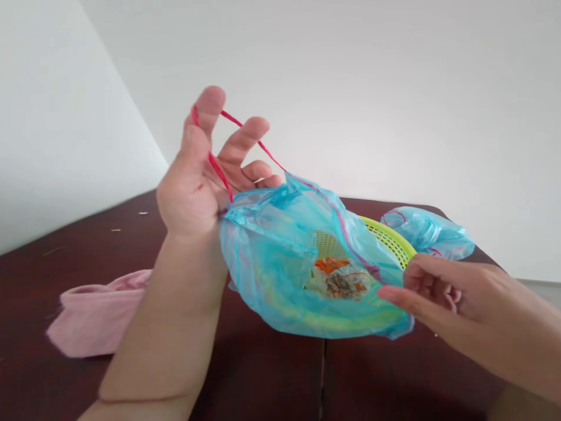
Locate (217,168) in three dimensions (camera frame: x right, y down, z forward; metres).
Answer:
(-0.057, -0.052, 0.189)

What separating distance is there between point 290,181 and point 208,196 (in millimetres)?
79

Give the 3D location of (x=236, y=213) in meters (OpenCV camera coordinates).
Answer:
(-0.042, 0.004, 0.195)

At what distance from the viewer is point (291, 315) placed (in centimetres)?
17.9

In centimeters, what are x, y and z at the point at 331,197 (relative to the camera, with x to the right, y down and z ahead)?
(5.3, -1.9, 18.4)

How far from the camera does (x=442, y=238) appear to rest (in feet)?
1.163

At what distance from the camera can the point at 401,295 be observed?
137 mm

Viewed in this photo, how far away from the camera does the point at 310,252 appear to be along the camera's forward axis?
0.296 m

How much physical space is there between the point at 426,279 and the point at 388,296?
0.238 ft

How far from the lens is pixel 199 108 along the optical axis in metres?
0.172

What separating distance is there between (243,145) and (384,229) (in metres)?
0.299

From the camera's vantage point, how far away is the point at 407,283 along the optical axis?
6.78 inches

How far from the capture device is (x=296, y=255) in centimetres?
28.3

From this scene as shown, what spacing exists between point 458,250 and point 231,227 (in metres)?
0.558

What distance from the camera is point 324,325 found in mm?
173

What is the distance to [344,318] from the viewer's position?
0.183 m

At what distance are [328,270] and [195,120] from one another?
0.322 meters
